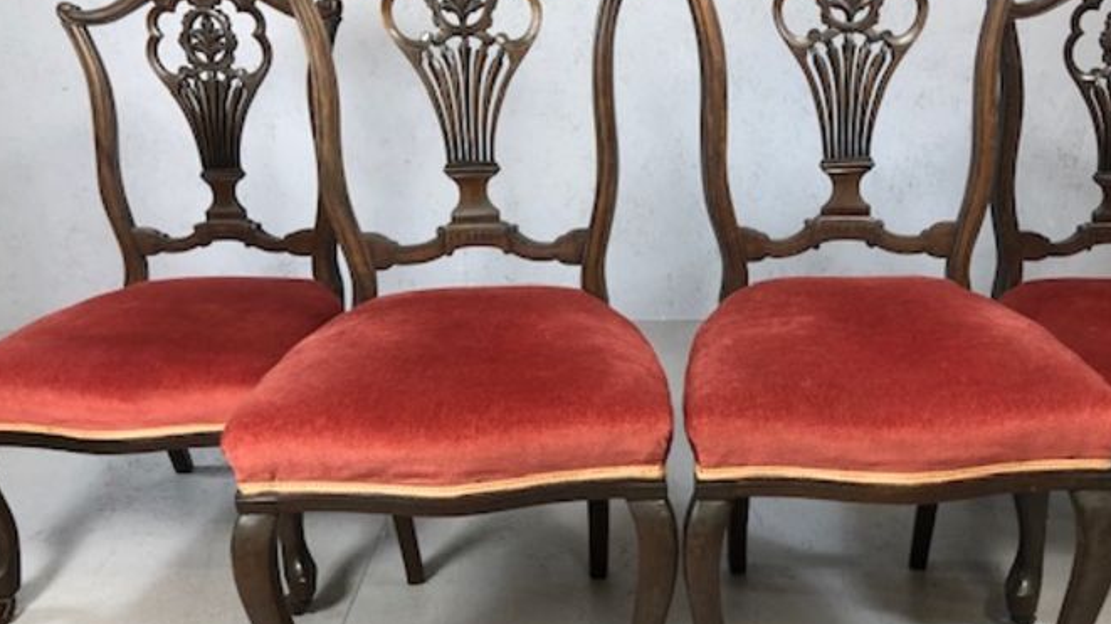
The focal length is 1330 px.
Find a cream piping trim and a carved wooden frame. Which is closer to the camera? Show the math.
Cream piping trim: at (456, 488), depth ≈ 131.3 cm
Carved wooden frame: at (463, 227), depth ≈ 167.5 cm
Depths: 131.3 < 167.5
Closer: cream piping trim
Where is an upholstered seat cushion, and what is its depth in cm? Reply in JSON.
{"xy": [458, 397], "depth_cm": 132.0}
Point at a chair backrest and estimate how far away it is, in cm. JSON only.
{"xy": [463, 69], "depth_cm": 166.0}
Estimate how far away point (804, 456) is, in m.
1.320
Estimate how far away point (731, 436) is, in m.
1.310
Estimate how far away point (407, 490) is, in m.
1.311
